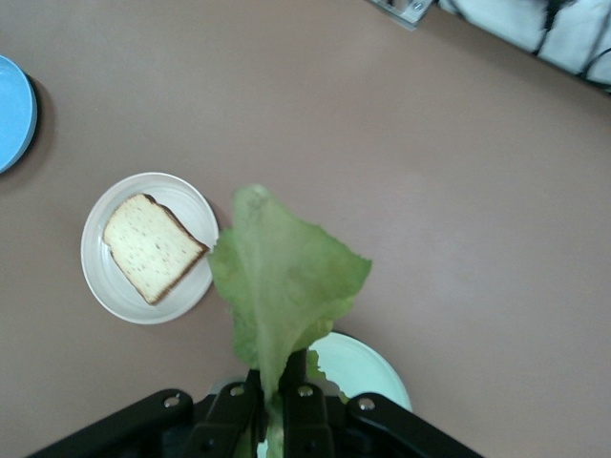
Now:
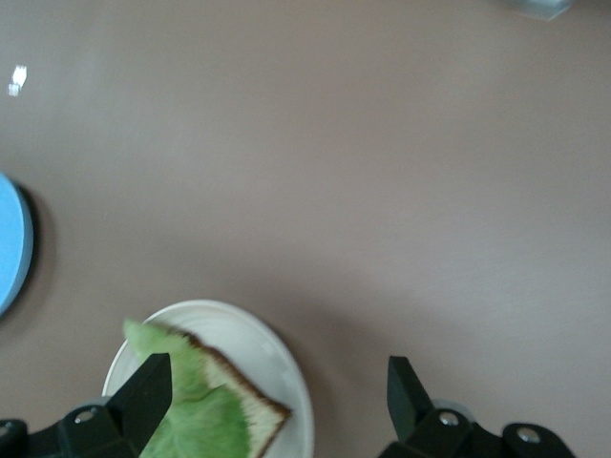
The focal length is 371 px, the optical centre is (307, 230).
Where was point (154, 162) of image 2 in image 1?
[137, 76]
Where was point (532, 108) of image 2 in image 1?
[386, 84]
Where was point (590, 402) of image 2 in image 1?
[375, 256]
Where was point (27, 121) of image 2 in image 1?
[35, 24]
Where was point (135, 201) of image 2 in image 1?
[120, 102]
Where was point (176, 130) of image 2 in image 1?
[157, 55]
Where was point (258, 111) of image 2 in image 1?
[218, 53]
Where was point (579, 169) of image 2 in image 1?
[403, 126]
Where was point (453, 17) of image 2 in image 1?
[355, 15]
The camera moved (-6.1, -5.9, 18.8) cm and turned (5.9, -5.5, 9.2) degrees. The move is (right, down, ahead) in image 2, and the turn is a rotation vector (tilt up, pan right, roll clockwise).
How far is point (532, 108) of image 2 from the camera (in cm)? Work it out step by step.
In image 1: (386, 84)
Lens distortion: small
With the camera's turn undone = (386, 84) rotated by (-5.9, 5.5, -9.2) degrees = (399, 111)
Shift in x = 399 - 532 = -133 px
Pixels from centre = 399 - 307 = 92 px
Depth = (focal length × move right - pixels from centre × move ahead) / shift = (371 × (-6.1) - 92 × 18.8) / (-133) = (-2263.1 - 1729.6) / (-133) = -3992.7 / (-133) = 30.0 cm
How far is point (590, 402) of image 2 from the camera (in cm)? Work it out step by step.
In image 1: (375, 256)
Lens distortion: small
With the camera's turn undone = (375, 256) rotated by (-5.9, 5.5, -9.2) degrees = (420, 281)
Shift in x = 420 - 590 = -170 px
Pixels from centre = 420 - 307 = 113 px
Depth = (focal length × move right - pixels from centre × move ahead) / shift = (371 × (-6.1) - 113 × 18.8) / (-170) = (-2263.1 - 2124.4) / (-170) = -4387.5 / (-170) = 25.8 cm
